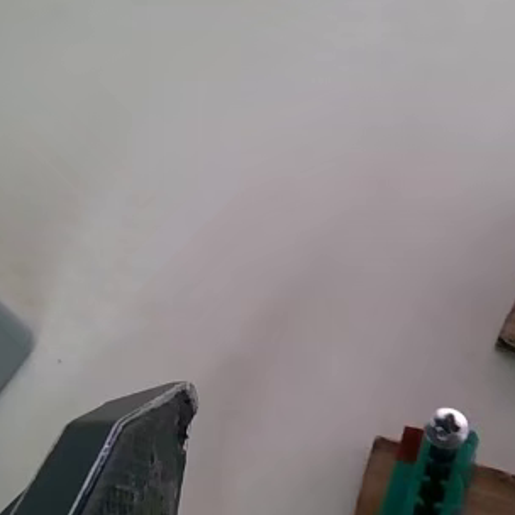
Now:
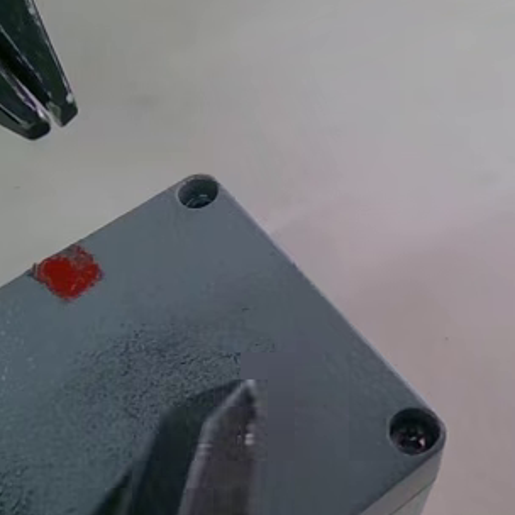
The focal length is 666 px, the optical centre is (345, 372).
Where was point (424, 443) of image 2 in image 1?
moved
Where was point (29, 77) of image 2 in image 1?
moved
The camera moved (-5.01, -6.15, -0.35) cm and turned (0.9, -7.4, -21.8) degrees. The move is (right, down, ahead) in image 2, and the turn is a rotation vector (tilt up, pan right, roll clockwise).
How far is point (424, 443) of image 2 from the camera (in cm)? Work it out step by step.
Same point in image 1: it moved, so can't triangulate
Depth by eye ≈ 11.0 cm
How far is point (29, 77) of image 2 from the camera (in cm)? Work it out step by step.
Same point in image 1: it moved, so can't triangulate
Depth by eye ≈ 9.6 cm
